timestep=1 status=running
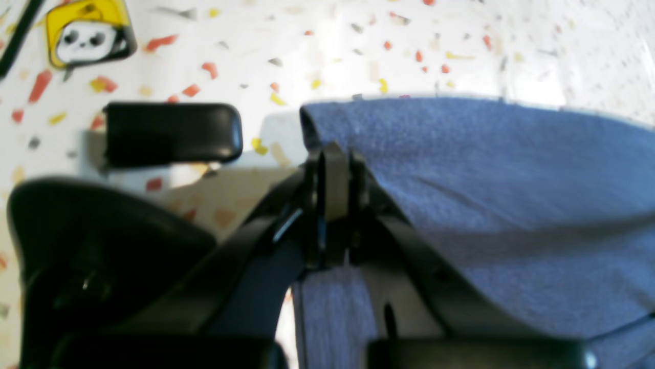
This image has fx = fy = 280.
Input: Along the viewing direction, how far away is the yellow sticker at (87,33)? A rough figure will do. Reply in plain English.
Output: The distance between the camera and the yellow sticker at (87,33) comes out to 16 cm.
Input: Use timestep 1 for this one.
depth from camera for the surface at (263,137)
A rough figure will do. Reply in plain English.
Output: The distance from the camera to the surface at (263,137) is 18 cm.
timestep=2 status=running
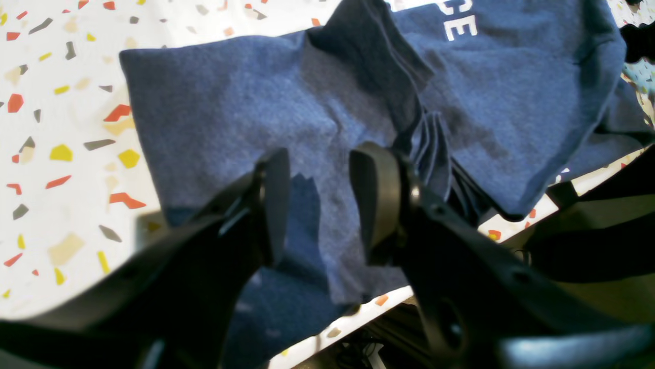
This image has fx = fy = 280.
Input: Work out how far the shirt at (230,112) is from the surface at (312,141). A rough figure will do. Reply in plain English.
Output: The 3D distance between the shirt at (230,112) and the surface at (312,141) comes to 5 cm.
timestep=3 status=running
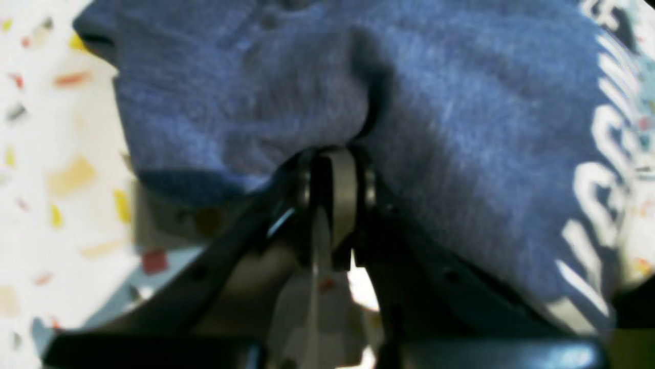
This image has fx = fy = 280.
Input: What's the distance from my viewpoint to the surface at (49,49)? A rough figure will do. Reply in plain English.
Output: In camera coordinates, the surface at (49,49) has a depth of 11 cm.
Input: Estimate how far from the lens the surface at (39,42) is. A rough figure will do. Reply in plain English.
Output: From the look of it, the surface at (39,42) is 11 cm from the camera.
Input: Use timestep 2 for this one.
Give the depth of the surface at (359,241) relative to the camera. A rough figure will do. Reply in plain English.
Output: The distance from the camera to the surface at (359,241) is 18 cm.
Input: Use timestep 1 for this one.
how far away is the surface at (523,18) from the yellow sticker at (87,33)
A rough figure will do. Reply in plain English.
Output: The yellow sticker at (87,33) and the surface at (523,18) are 35 cm apart.
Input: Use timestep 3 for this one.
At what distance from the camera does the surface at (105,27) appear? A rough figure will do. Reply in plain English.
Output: In camera coordinates, the surface at (105,27) has a depth of 11 cm.
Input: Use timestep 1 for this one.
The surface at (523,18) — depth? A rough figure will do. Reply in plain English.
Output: The depth of the surface at (523,18) is 26 cm.
